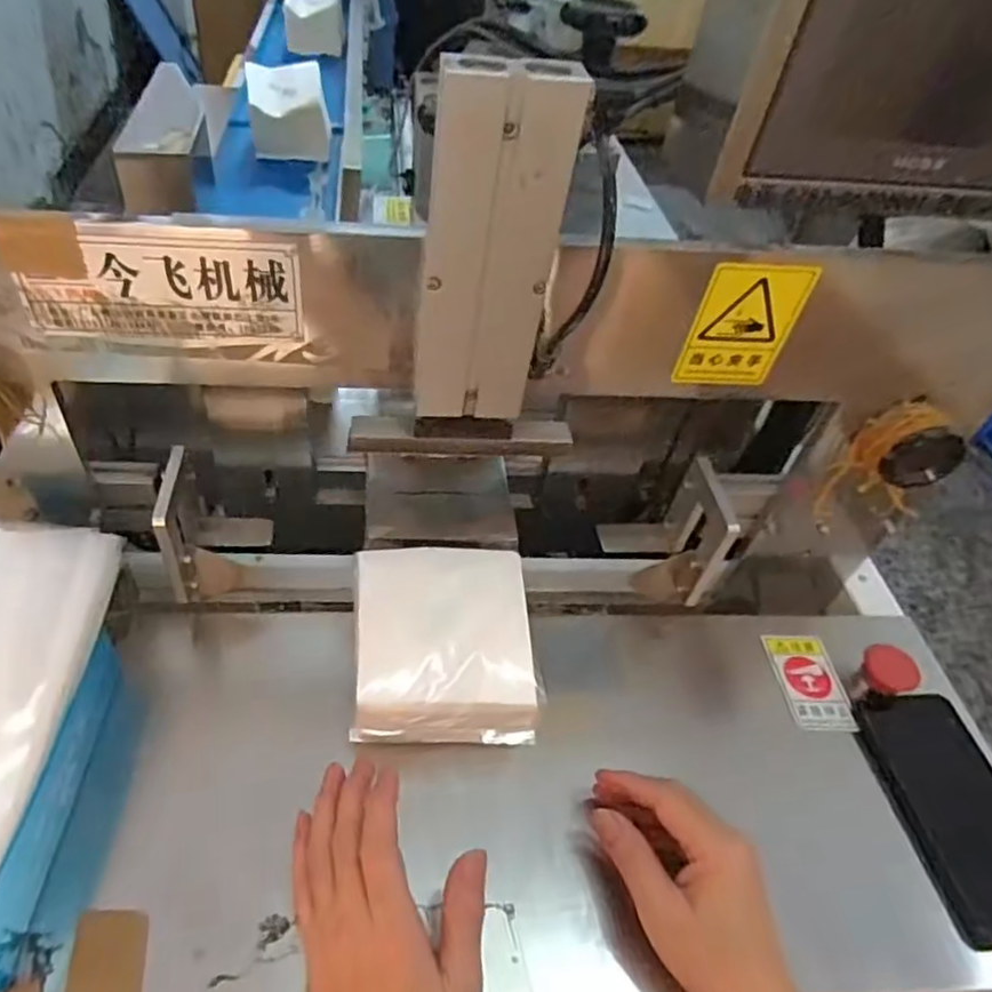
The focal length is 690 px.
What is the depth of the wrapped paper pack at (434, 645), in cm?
46.6
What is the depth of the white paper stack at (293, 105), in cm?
110.7
